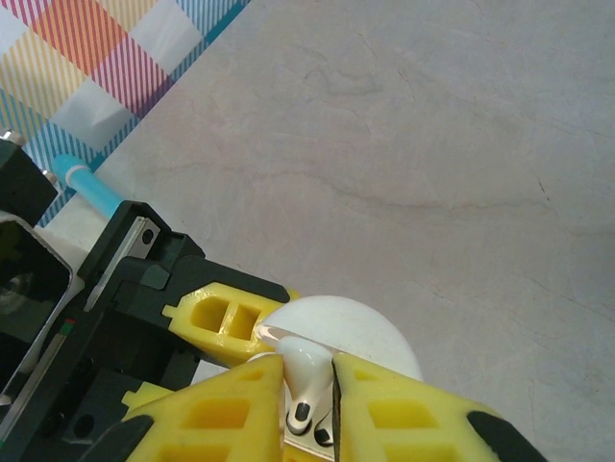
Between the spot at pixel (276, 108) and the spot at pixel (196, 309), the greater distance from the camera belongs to the spot at pixel (276, 108).
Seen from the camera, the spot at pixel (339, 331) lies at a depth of 100 mm.
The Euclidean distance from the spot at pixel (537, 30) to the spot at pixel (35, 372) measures 444 mm.
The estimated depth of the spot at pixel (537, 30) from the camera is 348 mm.
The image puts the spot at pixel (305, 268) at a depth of 352 mm.
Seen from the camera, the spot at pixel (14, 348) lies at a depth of 111 mm.
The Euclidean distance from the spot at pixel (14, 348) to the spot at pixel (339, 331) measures 97 mm.
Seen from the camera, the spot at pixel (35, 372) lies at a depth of 112 mm.
